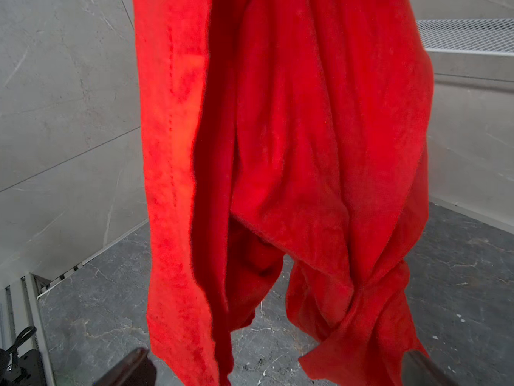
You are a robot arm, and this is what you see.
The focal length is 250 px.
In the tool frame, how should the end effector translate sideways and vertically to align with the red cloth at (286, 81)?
5 mm right, 86 mm up

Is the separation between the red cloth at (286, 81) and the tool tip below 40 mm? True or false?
false

